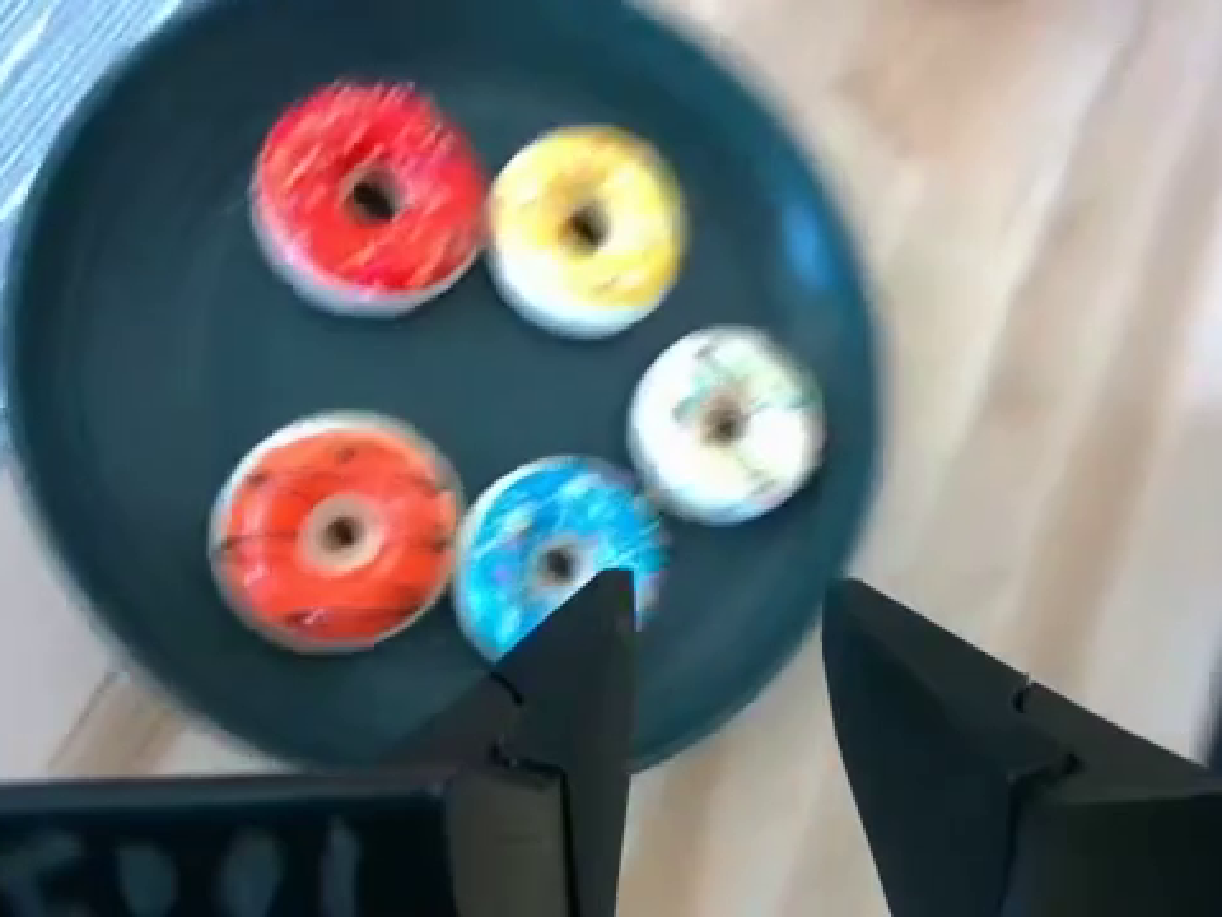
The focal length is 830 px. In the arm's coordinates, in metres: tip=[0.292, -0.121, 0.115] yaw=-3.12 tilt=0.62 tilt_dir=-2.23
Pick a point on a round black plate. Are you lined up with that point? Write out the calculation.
Round black plate: pixel (151, 306)
Going straight down, the gripper lands at: (538, 591)
Offset right in the picture ≈ -0.087 m
Offset up in the picture ≈ 0.064 m
Picture right, in the arm's axes = (cos(yaw), sin(yaw)) = (cos(-3.12), sin(-3.12)) = (-1.000, -0.022)
Picture up, in the arm's axes = (-sin(yaw), cos(yaw)) = (0.022, -1.000)
Move = offset right · picture right + offset up · picture up = -0.087 · (-1.000, -0.022) + 0.064 · (0.022, -1.000) = (0.088, -0.062) m
Target = tip + move = (0.292, -0.121) + (0.088, -0.062) = (0.380, -0.183) m
Distance to move = √(0.088² + (-0.062)²) = 0.108 m
Lined up (within 0.02 m)? 0.108 ≥ 0.02, so no
